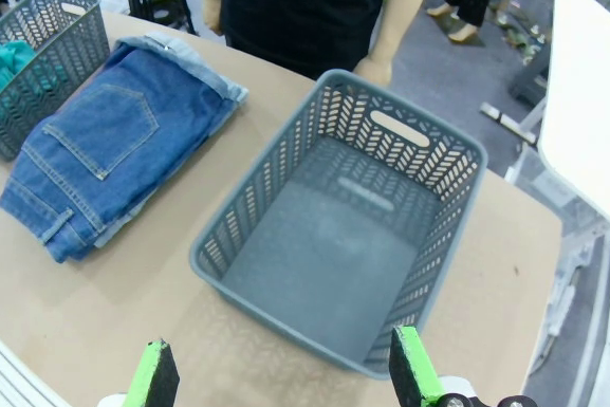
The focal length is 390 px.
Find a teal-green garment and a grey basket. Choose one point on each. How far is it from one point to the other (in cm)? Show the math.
Teal-green garment: at (10, 57), depth ~ 44.5 cm
Grey basket: at (332, 244), depth ~ 49.1 cm
Offset in the image plane ~ 60.3 cm
Depth offset = 49.1 - 44.5 = 4.6 cm
Distance = sqrt(offset in the image plane**2 + depth offset**2) = sqrt(60.3**2 + 4.6**2) = 60.5 cm
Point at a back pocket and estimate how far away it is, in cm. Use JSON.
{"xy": [108, 121], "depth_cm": 46.4}
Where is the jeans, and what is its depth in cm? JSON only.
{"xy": [96, 158], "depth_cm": 43.9}
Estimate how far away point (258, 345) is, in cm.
44.4
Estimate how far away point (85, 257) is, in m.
0.46
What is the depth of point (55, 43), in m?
0.45
